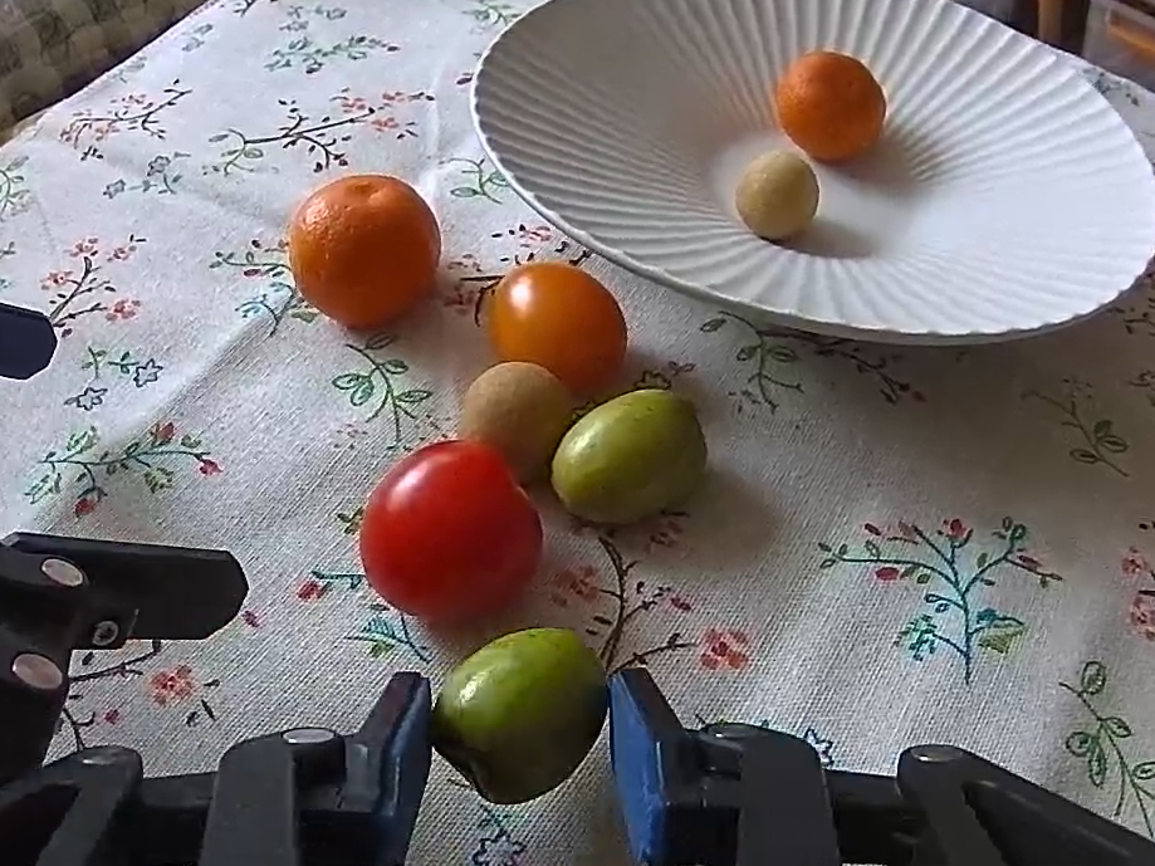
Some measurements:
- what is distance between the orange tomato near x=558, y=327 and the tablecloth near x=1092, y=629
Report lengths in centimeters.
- 14.4 cm
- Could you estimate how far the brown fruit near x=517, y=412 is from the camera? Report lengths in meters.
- 0.207 m
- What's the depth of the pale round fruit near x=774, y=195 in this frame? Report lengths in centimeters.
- 24.6 cm
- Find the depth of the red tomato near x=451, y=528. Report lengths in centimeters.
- 18.0 cm
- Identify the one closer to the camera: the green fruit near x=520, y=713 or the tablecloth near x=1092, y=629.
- the green fruit
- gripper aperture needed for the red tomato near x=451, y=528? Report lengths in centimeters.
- 3.6 cm
